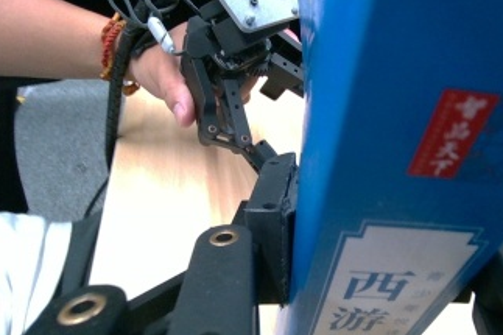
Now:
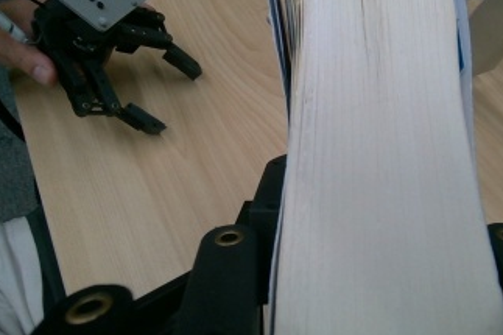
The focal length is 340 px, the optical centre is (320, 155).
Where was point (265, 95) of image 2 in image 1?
hidden
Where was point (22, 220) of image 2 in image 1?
[68, 225]
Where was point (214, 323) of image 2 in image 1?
on the gripper
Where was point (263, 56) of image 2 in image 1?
hidden
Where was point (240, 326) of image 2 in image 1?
on the gripper
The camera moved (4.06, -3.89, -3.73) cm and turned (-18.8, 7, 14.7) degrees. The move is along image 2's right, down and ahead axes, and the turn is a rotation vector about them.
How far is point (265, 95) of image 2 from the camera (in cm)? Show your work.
Match in image 1: hidden, so can't triangulate
Estimated depth: about 37.8 cm
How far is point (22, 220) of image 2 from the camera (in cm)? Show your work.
Match in image 1: (68, 225)
Lens distortion: small
Without the rotation = (68, 225) rotated by (18.8, -7, -14.7) degrees = (25, 185)
Disparity in y = 185 - 220 = -35 px
Pixels from centre = 185 - 155 = 30 px
Depth = (focal length * move down - pixels from centre * move ahead) / disparity = (340 * (-3.89) - 30 * (-3.73)) / (-35) = (-1322.6 - (-111.9)) / (-35) = -1210.7 / (-35) = 34.6 cm
